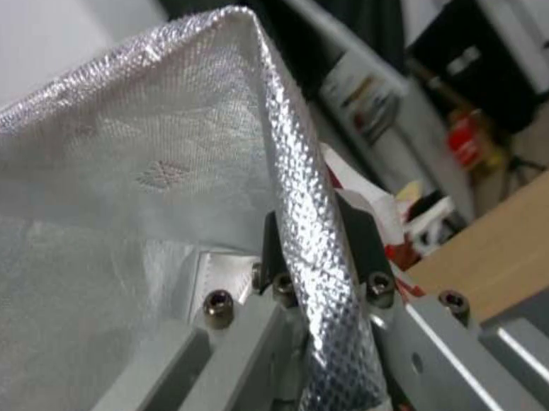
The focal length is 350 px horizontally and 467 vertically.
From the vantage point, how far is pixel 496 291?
0.541 meters

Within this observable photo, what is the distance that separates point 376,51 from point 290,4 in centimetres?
32.6

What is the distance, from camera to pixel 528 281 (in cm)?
49.8

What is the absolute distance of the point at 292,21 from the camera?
1.217 m

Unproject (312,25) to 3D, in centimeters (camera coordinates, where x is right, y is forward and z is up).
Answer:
(13.4, 118.6, 47.4)

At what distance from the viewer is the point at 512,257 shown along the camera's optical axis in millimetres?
554

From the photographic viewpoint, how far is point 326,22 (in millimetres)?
1162

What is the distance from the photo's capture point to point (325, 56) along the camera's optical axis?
4.106 feet

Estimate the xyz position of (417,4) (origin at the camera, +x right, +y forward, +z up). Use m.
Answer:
(0.986, 2.300, 1.040)

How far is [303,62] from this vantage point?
1.310 metres

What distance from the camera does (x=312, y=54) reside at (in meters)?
1.264

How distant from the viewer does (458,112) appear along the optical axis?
2.482 m

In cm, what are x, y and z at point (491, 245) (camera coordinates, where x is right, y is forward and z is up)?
(39.8, 61.7, -5.5)
